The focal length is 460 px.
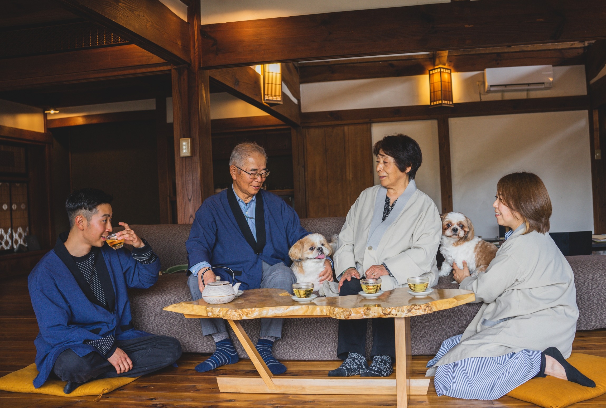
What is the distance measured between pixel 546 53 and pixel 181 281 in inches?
244

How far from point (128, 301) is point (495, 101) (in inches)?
232

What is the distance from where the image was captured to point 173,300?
2.77 metres

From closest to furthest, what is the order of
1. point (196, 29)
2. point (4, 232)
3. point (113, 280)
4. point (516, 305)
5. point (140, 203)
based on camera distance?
1. point (516, 305)
2. point (113, 280)
3. point (196, 29)
4. point (4, 232)
5. point (140, 203)

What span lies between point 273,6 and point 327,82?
306 cm

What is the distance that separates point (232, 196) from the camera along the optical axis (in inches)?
111

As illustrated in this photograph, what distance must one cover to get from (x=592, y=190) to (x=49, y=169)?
795cm

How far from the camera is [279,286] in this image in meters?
2.61

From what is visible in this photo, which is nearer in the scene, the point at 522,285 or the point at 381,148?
the point at 522,285

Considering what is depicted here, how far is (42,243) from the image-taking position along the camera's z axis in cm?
675

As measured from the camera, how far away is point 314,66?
6.87m

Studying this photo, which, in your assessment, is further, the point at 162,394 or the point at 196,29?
the point at 196,29

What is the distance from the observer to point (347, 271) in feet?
8.14

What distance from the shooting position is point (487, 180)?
263 inches

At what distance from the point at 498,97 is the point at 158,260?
5.75m

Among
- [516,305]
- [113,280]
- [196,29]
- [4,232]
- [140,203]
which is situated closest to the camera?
[516,305]

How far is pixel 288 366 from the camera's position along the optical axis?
8.30ft

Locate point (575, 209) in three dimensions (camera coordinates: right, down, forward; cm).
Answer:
(391, 8, 656)

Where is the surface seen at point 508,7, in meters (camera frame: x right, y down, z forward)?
(1.66, -1.58, 3.69)

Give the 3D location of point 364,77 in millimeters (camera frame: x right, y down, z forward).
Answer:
(918, -1885, 6809)

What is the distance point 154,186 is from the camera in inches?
283

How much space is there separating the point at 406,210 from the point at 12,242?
5872 millimetres

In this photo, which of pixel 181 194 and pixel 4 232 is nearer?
pixel 181 194
